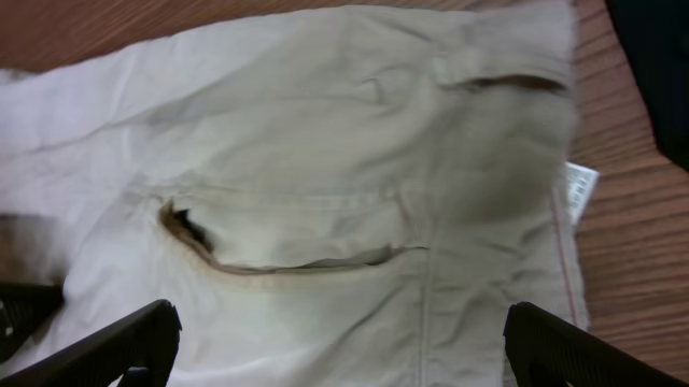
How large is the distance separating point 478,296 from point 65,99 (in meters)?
0.374

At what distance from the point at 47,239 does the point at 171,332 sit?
330 mm

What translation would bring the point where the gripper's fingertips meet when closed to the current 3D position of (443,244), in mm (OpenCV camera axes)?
(60, -4, 110)

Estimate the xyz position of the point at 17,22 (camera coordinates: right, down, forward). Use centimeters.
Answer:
(-30.4, -16.0, 32.7)

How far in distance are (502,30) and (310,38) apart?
4.64 inches

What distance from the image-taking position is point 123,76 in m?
0.287

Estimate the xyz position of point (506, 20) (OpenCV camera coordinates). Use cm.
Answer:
(9.5, -9.9, 20.0)

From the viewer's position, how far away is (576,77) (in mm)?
192

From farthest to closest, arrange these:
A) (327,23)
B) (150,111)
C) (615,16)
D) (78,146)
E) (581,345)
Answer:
(78,146), (150,111), (327,23), (615,16), (581,345)

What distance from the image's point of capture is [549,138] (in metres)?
0.197

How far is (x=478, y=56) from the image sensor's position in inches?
7.89

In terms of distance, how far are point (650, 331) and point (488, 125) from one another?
0.471 ft

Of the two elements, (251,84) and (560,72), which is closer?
(560,72)

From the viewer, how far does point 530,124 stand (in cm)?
19.8

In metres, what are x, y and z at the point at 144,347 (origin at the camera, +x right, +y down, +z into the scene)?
(-0.045, 0.036, 0.080)

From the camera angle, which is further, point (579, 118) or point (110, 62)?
point (110, 62)

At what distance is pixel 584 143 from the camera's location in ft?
0.635

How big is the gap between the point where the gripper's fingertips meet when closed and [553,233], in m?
0.160

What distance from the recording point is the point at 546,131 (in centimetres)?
19.7

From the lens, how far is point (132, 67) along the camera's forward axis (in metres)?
0.283

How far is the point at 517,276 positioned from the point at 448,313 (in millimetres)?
45

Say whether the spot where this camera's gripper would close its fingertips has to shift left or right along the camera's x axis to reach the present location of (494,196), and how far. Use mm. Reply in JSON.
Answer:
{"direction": "right", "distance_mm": 89}

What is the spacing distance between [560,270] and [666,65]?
0.389 ft

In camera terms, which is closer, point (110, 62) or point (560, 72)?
point (560, 72)

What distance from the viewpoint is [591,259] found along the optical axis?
0.196m

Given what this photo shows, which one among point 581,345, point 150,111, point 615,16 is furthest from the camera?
point 150,111

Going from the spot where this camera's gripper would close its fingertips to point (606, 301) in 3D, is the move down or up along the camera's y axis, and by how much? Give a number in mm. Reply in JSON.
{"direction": "down", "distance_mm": 27}
